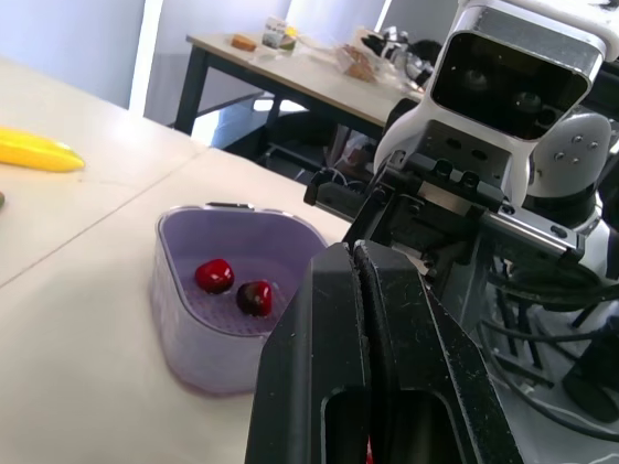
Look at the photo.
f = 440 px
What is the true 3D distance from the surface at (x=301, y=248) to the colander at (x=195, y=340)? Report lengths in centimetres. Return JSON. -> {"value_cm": 15.3}
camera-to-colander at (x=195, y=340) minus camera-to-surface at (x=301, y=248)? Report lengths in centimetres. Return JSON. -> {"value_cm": -12.9}
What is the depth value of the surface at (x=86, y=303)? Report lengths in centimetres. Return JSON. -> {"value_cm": 34.1}
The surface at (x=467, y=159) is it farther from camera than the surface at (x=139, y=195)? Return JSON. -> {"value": false}
